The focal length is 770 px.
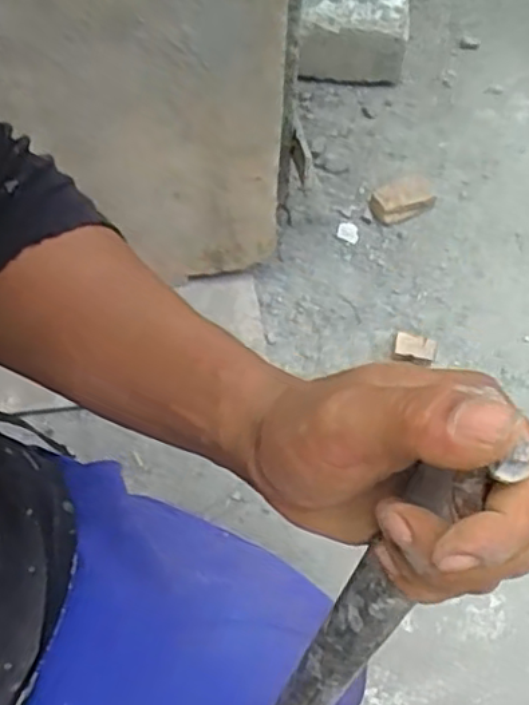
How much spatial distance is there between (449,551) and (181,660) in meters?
0.399

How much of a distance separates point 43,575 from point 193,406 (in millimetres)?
267

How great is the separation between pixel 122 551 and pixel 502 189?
84.5 cm

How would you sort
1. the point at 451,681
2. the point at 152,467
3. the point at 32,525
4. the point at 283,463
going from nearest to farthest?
the point at 283,463
the point at 32,525
the point at 451,681
the point at 152,467

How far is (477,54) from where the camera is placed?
132.4cm

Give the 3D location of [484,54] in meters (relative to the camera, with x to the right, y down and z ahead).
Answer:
(0.371, -0.504, 1.322)

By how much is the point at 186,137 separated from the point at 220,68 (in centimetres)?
9.3

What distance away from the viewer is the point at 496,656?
32.00 inches

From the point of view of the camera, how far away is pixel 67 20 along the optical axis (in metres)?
0.711

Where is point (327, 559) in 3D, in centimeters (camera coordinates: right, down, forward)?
(6.9, 22.9, 84.1)

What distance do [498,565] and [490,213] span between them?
0.981 m

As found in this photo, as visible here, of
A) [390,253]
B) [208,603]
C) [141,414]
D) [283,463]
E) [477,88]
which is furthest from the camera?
[477,88]

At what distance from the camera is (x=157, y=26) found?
72.2cm

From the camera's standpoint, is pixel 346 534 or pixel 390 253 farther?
pixel 390 253

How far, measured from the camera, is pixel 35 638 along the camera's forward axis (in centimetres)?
49.4

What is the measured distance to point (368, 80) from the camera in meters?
1.251

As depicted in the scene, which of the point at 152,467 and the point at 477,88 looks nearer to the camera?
the point at 152,467

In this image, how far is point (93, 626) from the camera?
54.6cm

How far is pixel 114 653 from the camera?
1.794 feet

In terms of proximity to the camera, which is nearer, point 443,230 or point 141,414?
point 141,414

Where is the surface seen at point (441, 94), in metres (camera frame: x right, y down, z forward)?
(0.289, -0.421, 1.277)

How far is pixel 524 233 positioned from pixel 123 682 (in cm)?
87.6

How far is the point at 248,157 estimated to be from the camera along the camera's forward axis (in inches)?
34.49
